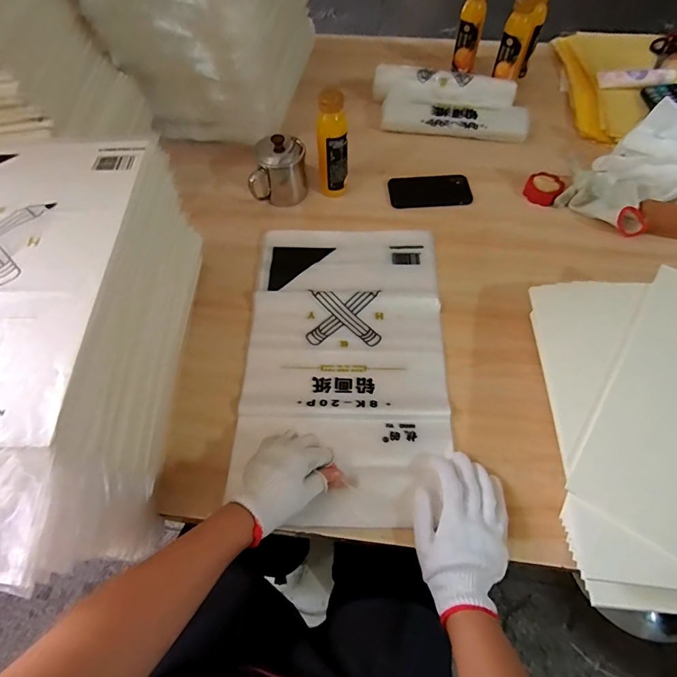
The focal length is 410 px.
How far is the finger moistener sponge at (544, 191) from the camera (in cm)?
76.7
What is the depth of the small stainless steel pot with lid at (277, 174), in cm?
74.6
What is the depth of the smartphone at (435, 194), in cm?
78.0
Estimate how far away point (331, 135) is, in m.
0.693
